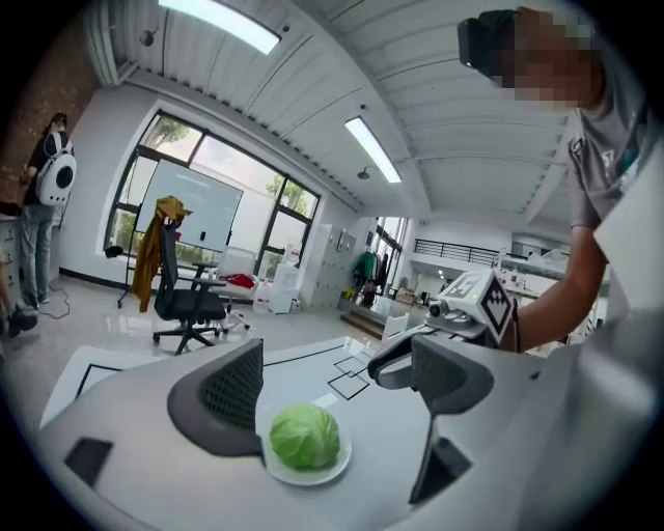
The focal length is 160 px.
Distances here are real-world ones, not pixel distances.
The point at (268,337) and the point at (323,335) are 2.9 feet apart.
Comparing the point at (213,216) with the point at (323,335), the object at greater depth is the point at (323,335).
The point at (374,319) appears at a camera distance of 11.0 feet.
